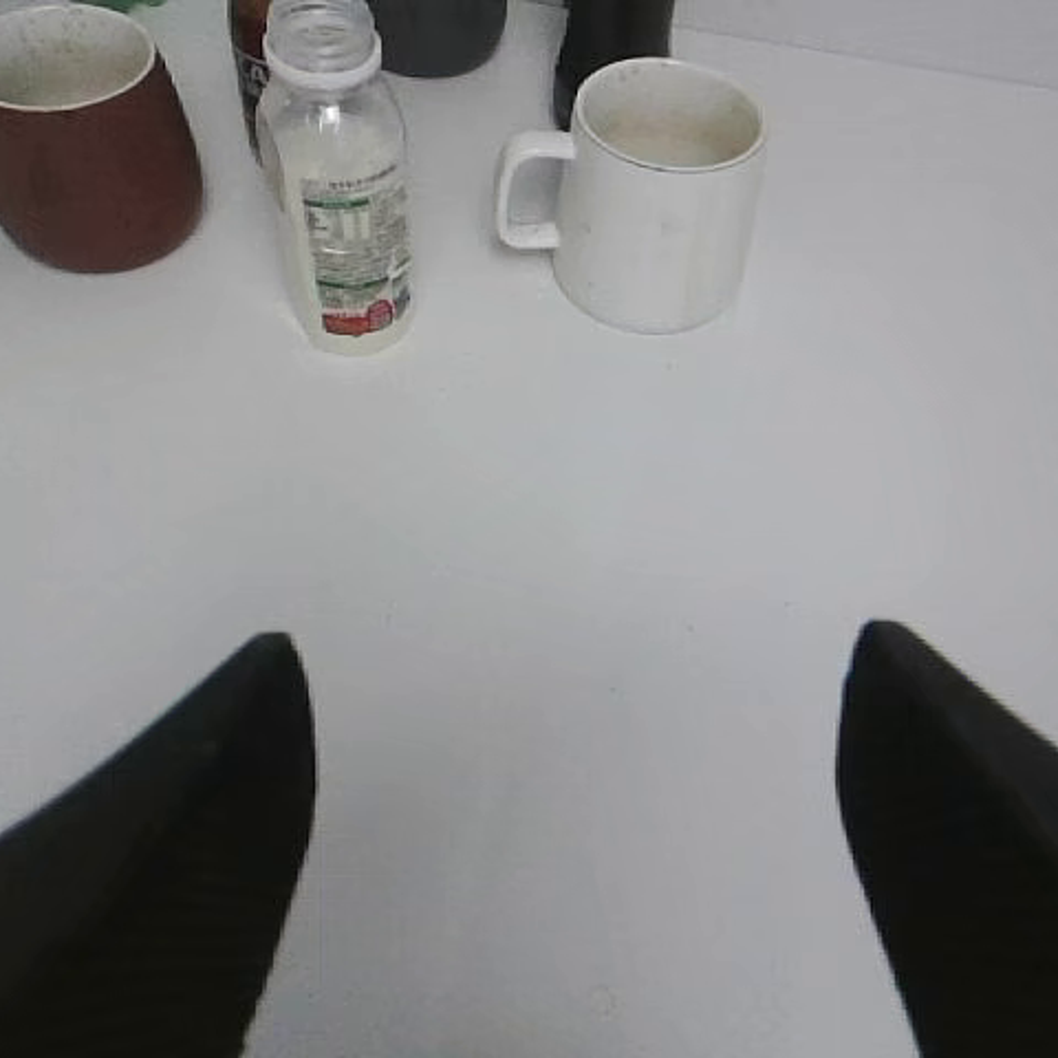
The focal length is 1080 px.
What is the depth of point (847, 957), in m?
0.330
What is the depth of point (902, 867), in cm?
10.3
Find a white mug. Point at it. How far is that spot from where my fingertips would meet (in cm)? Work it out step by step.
Where the fingertips would meet: pixel (584, 716), depth ≈ 12.1 cm
White mug: pixel (646, 241), depth ≈ 44.8 cm
Forward = object depth − fingertip depth = 44.8 − 12.1 = 32.7 cm
Right of the fingertips ≈ 2.3 cm
Down from the fingertips ≈ -12.8 cm
Distance = √(forward² + right² + down²) = √(32.7² + 2.3² + (-12.8)²) = 35.2 cm
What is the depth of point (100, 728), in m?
0.350
